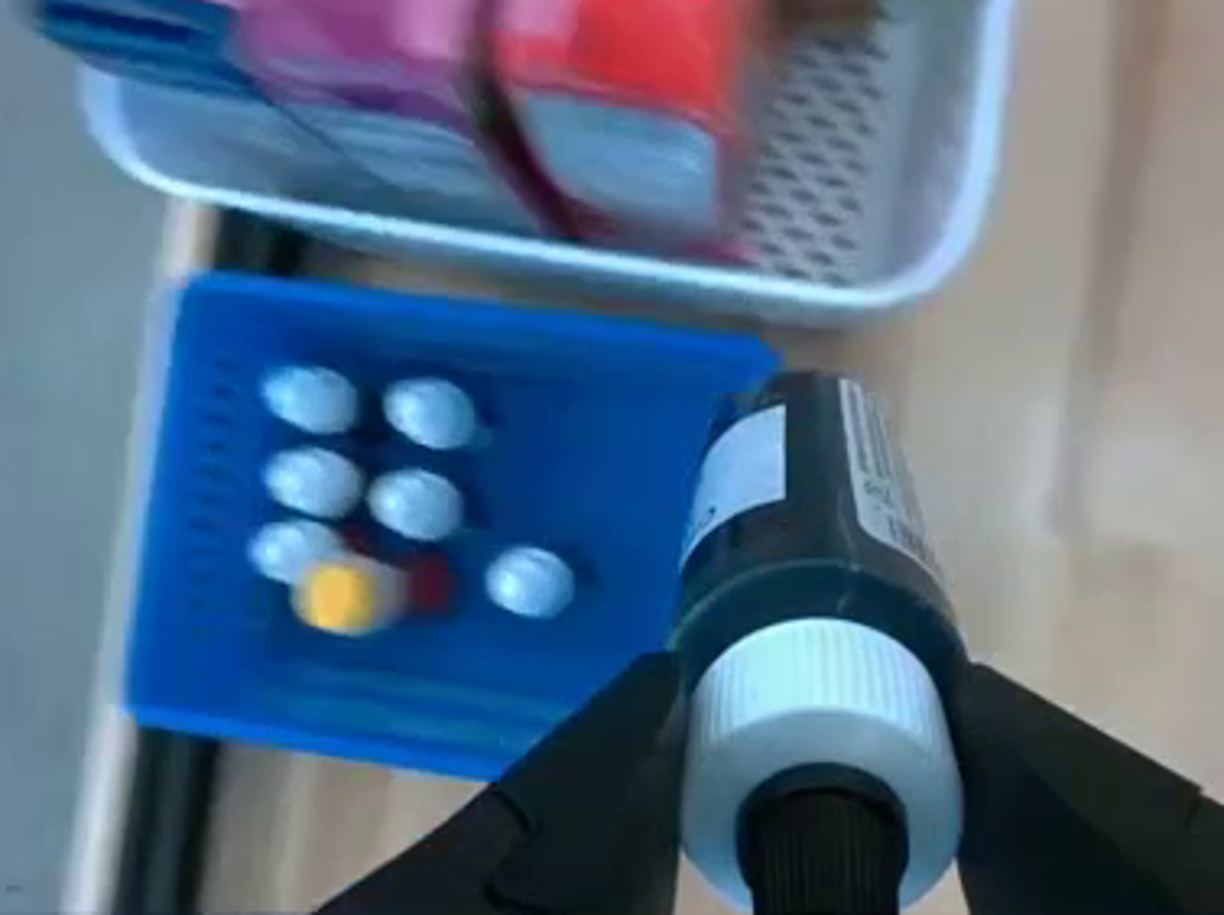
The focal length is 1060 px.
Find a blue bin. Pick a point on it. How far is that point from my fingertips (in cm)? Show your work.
Where the fingertips would meet: at (814, 704), depth ≈ 11.0 cm
Blue bin: at (436, 692), depth ≈ 29.3 cm
Forward = object depth - fingertip depth = 29.3 - 11.0 = 18.3 cm
Right of the fingertips ≈ -8.8 cm
Down from the fingertips ≈ 2.9 cm
Distance = √(forward² + right² + down²) = √(18.3² + (-8.8)² + 2.9²) = 20.5 cm
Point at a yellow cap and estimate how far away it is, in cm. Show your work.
Pixel: (352, 595)
Opposite edges: (293, 595), (400, 595)
Span in pixels = 400 - 293 = 107 px
Real span ≈ 2.4 cm
Depth = focal length · real span / span in pixels = 1060 · 2.4 / 107 = 23.8 cm
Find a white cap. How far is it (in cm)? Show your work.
Pixel: (417, 498)
Opposite edges: (373, 481), (460, 525)
Span in pixels = √((460 - 373)² + (525 - 481)²) = 97 px
Real span ≈ 2.5 cm
Depth = focal length · real span / span in pixels = 1060 · 2.5 / 97 = 27.3 cm
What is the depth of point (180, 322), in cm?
25.5
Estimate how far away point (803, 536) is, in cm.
11.6
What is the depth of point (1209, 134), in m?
0.295
